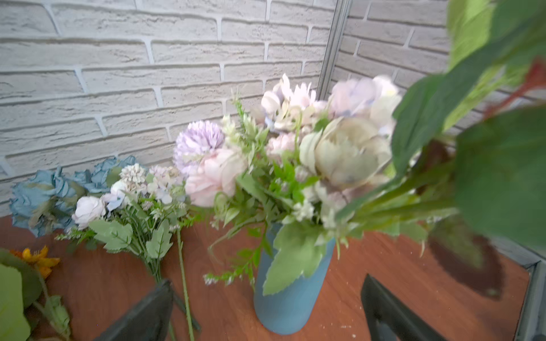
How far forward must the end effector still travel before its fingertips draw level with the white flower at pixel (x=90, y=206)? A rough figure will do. About 20 centimetres along the axis.
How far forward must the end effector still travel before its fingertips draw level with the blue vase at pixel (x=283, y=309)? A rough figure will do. About 10 centimetres along the axis.
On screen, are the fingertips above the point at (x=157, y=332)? Yes.
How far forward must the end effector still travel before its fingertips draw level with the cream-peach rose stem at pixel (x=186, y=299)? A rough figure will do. About 14 centimetres along the axis.
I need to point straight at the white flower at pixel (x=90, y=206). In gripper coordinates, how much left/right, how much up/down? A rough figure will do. Move 29 centimetres left and 9 centimetres down.
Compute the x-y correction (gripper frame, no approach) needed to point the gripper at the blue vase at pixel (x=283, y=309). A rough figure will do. Move 2 centimetres right and 18 centimetres down.
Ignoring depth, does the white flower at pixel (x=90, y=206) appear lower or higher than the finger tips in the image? In the image, the white flower at pixel (x=90, y=206) appears higher than the finger tips.
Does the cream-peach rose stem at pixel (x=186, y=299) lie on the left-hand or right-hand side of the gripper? Left!
